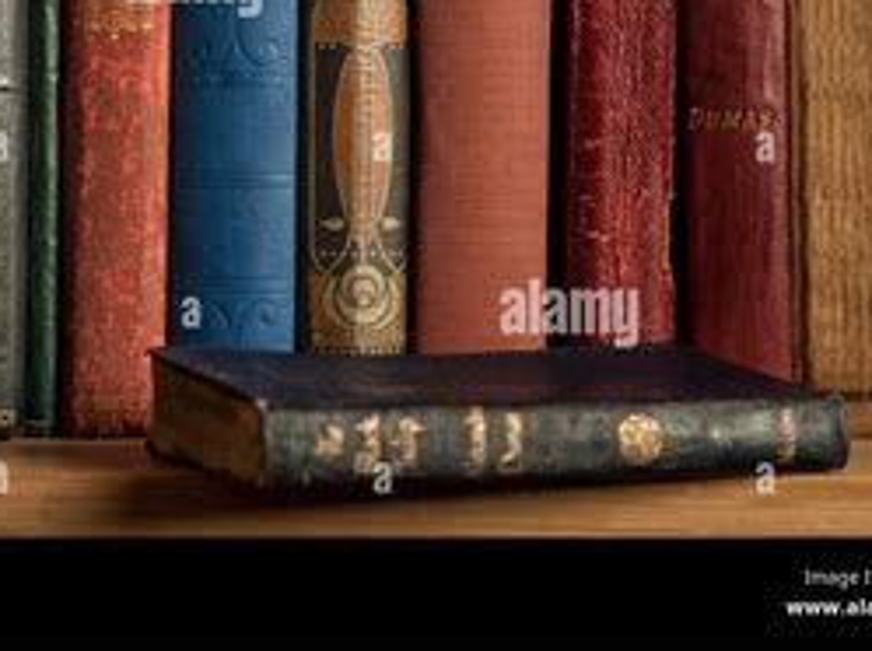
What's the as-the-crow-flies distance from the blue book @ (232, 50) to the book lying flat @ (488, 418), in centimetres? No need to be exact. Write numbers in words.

fourteen centimetres

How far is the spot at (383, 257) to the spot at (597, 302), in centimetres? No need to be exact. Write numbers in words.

six centimetres

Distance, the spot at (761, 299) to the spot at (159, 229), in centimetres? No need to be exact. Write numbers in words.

seventeen centimetres

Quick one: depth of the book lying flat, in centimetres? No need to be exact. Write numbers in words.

eighty-nine centimetres

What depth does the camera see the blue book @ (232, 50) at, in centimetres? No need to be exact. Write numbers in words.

ninety-eight centimetres

